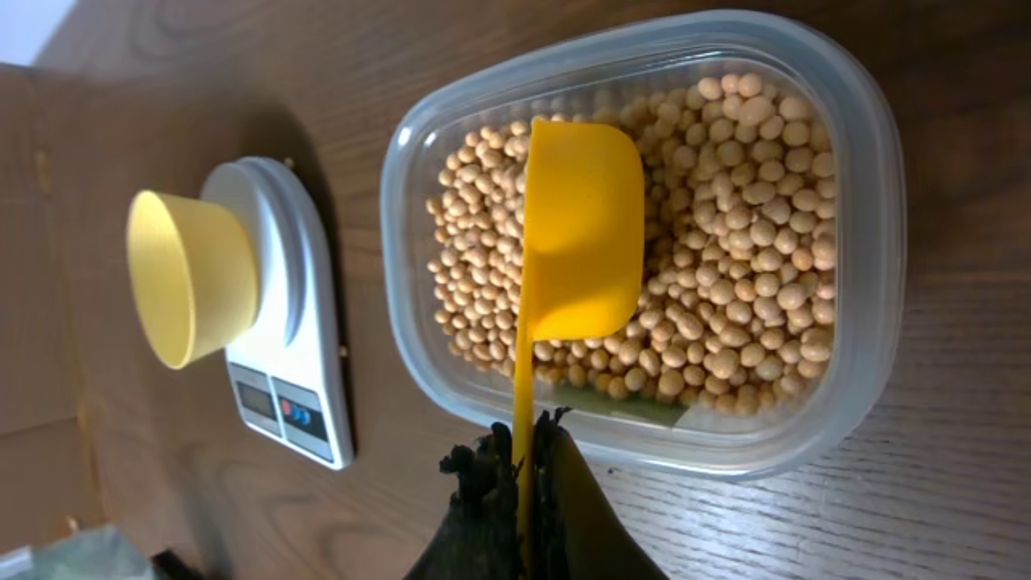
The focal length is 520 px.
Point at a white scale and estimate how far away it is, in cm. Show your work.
Location: (284, 355)
Opposite edges: (255, 158), (299, 451)
Size in the image = √((299 − 255)² + (451 − 158)²) = 296 px
Actual size ≈ 21.8 cm
Depth = focal length × actual size / size in the image = 520 × 21.8 / 296 = 38.3 cm
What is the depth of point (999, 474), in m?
0.154
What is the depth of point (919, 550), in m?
0.169
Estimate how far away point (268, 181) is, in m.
0.343
